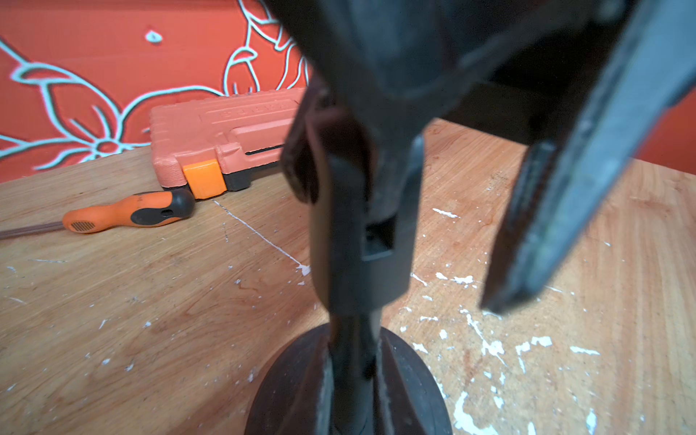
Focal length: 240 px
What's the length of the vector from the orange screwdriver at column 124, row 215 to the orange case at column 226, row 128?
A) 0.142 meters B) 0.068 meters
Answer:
A
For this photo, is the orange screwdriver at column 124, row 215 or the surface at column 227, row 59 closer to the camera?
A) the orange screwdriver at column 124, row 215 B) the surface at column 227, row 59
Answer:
A
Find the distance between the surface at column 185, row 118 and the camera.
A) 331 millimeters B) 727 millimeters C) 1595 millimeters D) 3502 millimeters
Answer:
A
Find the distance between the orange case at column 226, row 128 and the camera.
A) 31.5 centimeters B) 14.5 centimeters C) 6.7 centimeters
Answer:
A
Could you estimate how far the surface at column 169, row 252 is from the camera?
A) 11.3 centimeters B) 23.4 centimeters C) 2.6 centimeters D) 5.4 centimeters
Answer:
B
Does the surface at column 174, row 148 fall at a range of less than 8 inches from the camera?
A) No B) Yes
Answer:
A
